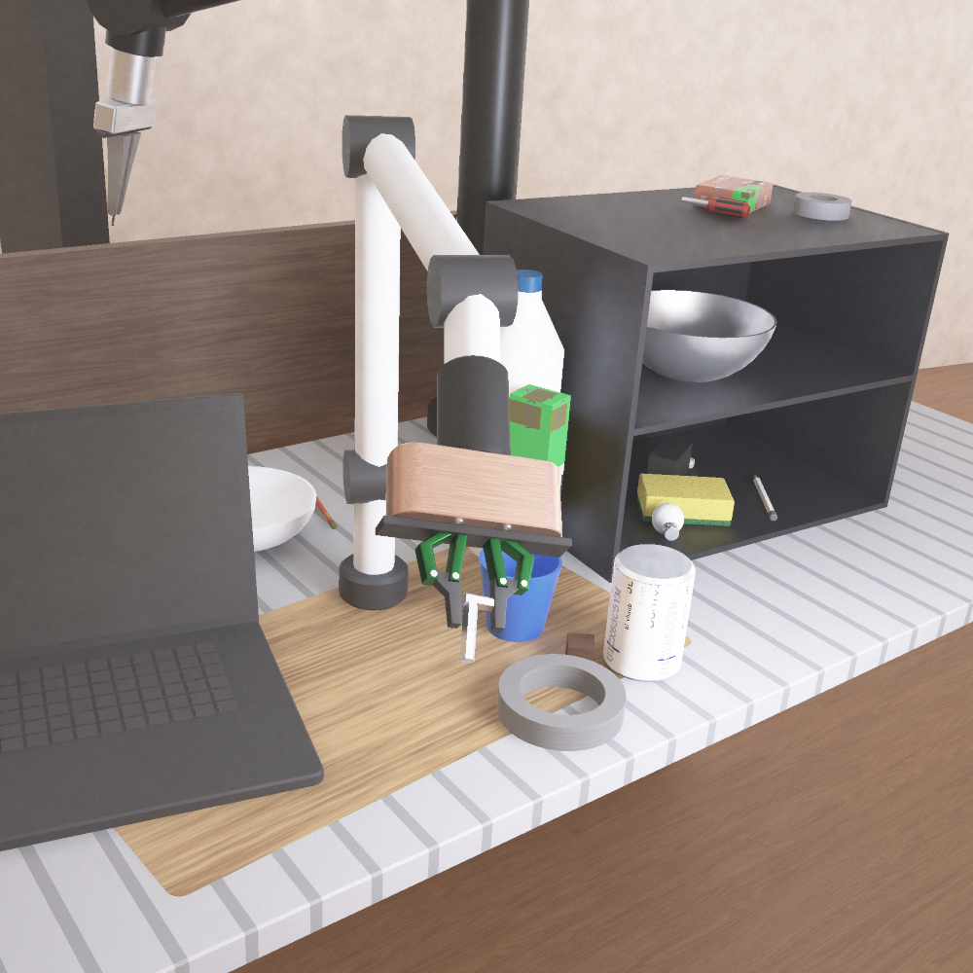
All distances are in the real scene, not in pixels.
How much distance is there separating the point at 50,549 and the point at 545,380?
1.647 ft

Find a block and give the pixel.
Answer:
(670,457)

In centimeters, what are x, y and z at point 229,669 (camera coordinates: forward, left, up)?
(106.4, 23.0, -16.4)

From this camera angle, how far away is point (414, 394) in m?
1.75

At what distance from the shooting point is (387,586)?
1.18 meters

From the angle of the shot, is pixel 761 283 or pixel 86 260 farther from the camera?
pixel 761 283

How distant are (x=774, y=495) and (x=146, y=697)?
2.683 feet

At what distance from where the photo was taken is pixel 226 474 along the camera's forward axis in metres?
1.10

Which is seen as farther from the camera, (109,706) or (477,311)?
(109,706)

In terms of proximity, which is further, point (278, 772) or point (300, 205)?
point (300, 205)

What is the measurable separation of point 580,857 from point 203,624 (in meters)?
1.25

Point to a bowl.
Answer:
[703, 321]

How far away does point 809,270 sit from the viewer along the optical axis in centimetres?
152.5

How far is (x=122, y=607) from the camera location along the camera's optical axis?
1086 mm

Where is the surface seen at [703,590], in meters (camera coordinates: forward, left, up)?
(1.273, -0.232, -0.111)

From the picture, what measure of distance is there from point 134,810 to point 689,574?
0.51m

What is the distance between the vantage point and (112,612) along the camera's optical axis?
1.08 meters

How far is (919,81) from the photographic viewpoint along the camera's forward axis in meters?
4.25

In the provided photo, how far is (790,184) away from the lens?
13.726ft
